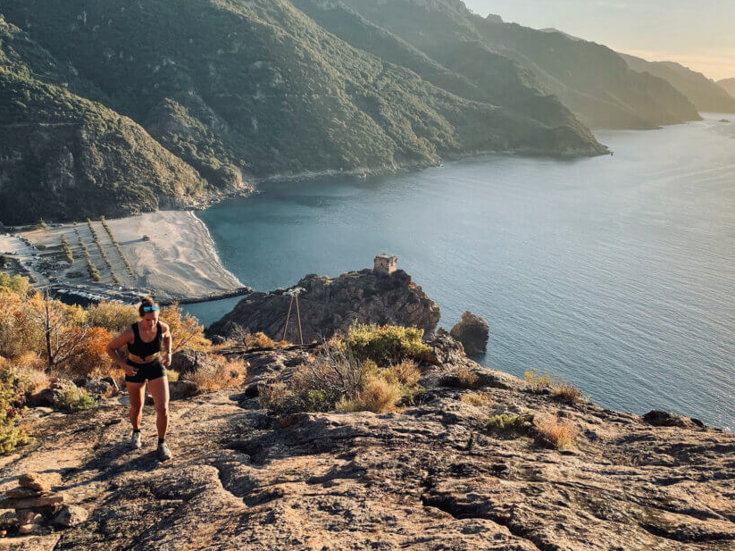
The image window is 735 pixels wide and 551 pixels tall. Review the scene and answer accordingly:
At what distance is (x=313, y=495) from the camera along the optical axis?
5748 millimetres

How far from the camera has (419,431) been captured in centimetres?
785

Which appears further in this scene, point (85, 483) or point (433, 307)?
point (433, 307)

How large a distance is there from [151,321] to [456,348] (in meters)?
13.1

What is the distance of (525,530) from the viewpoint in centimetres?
468

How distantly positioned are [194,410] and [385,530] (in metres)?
6.48

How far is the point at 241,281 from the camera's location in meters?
75.3

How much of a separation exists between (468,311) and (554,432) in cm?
5418

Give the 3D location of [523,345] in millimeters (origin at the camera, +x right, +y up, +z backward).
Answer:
(18231, -8216, -55416)

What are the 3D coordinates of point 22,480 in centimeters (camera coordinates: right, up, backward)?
(-415, -249, -575)

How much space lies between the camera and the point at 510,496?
5.39 m

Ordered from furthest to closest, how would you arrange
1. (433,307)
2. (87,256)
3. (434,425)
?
(87,256)
(433,307)
(434,425)

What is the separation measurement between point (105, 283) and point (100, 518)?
72.1 meters

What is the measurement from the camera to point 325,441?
775 centimetres

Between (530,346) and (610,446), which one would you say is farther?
(530,346)

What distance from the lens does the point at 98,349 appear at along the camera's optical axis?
15.5m

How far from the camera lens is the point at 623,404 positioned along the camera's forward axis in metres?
44.1

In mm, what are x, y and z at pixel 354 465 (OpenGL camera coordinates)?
(-173, -2654, -6580)

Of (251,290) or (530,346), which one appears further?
(251,290)

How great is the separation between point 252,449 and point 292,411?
1.94 metres

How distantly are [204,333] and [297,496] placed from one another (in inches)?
1934

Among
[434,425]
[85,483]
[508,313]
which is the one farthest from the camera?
[508,313]

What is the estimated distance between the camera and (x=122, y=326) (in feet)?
93.0
